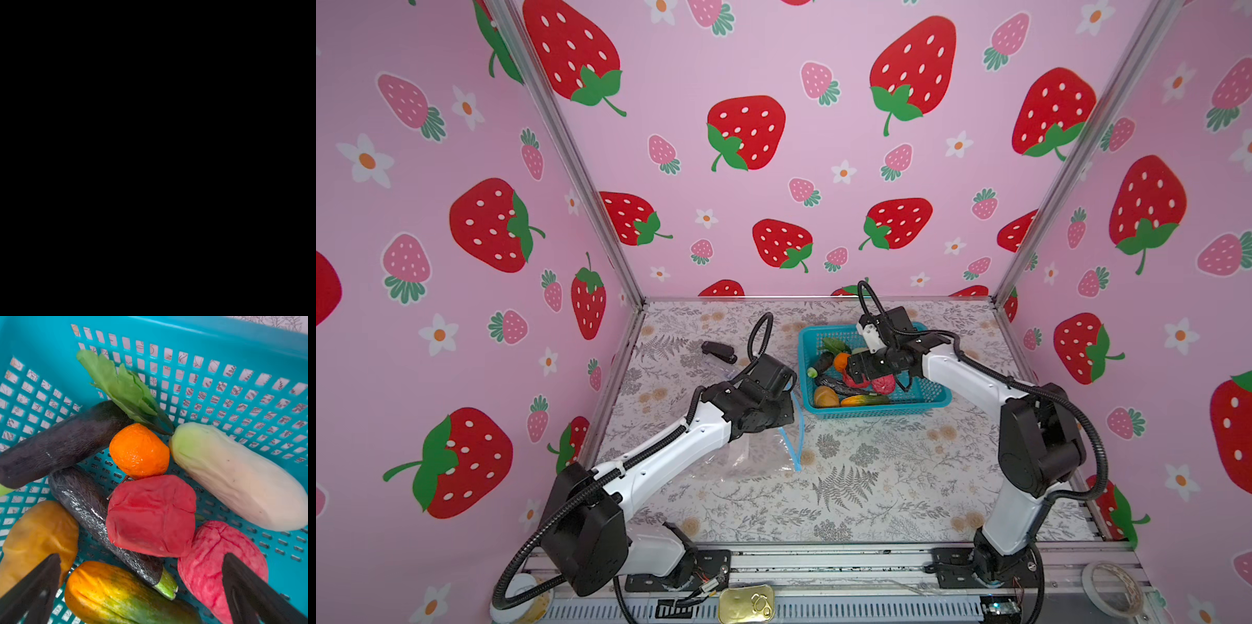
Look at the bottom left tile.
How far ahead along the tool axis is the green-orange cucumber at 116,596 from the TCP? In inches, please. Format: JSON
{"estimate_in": 0.9}
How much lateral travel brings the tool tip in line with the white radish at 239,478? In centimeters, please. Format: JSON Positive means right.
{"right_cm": 8.3}
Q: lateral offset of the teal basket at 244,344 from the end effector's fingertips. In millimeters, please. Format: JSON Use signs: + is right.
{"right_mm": 61}
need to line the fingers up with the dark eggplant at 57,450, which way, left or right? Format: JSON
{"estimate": "left"}
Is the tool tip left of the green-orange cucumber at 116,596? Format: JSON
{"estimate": false}
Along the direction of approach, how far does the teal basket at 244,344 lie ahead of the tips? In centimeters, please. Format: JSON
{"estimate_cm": 5.6}
